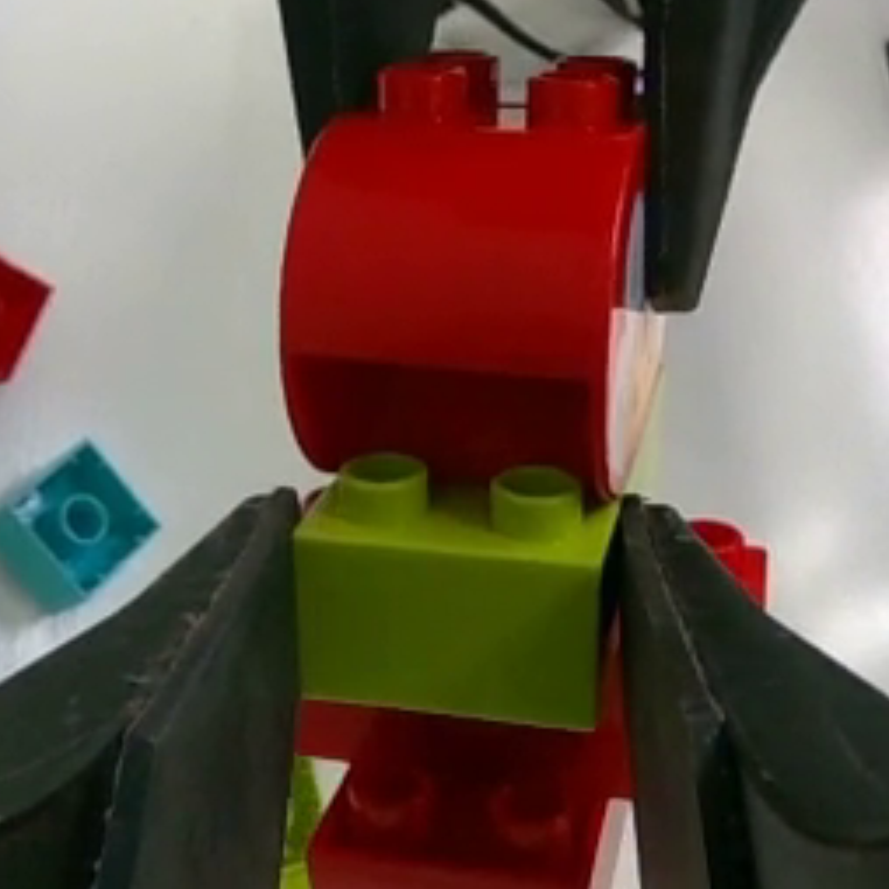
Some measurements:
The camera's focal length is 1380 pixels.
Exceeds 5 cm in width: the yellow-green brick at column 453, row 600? Nope
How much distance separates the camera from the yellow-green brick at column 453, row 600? Roughly 0.134 m
